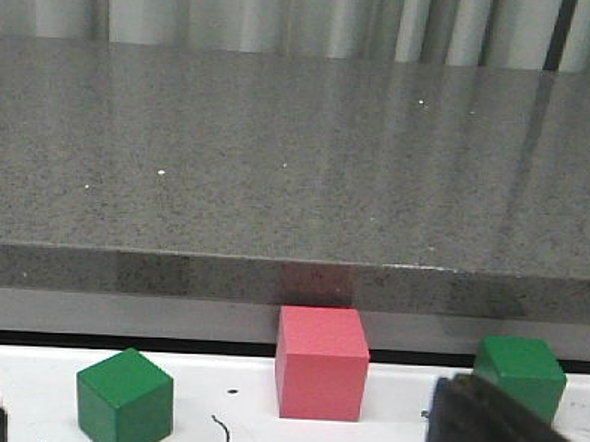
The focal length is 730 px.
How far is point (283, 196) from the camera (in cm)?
66.8
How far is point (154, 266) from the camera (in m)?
0.572
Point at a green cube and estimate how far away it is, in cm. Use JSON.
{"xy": [126, 394], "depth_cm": 48.8}
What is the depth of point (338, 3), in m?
1.109
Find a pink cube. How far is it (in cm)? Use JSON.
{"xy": [321, 365], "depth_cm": 52.4}
